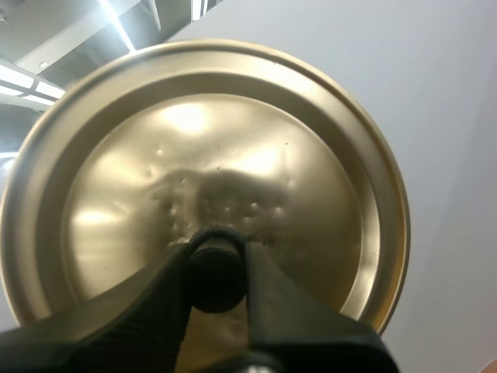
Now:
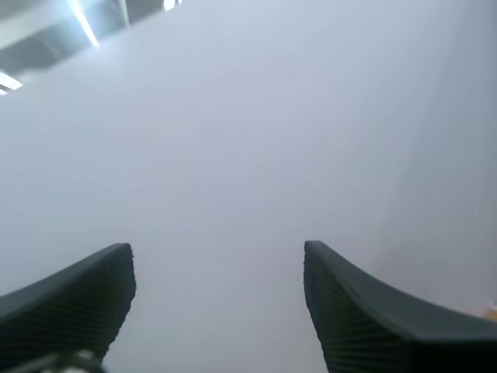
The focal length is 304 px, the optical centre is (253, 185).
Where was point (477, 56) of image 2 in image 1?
out of view
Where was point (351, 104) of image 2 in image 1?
[395, 87]
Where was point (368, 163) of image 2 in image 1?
[417, 147]
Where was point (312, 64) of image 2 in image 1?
[352, 51]
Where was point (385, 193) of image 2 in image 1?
[437, 176]
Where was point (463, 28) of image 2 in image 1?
out of view
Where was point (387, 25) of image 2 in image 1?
out of view
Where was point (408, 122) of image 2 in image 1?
[459, 99]
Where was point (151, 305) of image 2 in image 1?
hidden
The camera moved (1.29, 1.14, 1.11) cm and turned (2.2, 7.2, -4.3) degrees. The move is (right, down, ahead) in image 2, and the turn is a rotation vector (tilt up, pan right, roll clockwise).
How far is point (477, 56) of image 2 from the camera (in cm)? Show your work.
Same point in image 1: out of view, so can't triangulate
Depth ≈ 53.3 cm
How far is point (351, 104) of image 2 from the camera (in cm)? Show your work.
Same point in image 1: (395, 87)
Lens distortion: small
With the camera's turn undone = (395, 87) rotated by (-2.2, -7.2, 4.3) degrees = (356, 113)
Parallax in y = 113 - 104 = 9 px, too small to triangulate
Depth ≈ 45.6 cm
